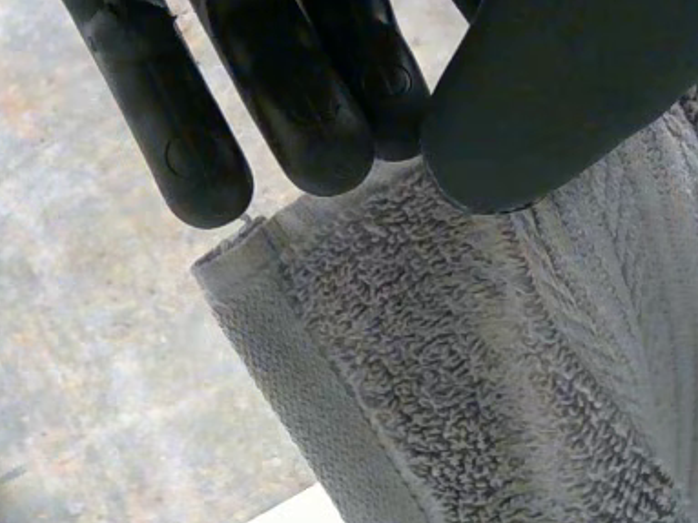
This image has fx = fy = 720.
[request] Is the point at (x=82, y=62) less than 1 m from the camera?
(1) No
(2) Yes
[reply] 2
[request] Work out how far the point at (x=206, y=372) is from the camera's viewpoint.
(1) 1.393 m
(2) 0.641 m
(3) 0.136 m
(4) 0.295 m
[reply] 2
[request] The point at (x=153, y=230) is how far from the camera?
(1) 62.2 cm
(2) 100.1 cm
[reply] 1
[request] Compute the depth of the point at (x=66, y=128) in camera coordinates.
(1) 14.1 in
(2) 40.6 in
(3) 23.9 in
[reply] 3
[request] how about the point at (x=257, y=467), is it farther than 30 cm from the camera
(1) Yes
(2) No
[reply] 1
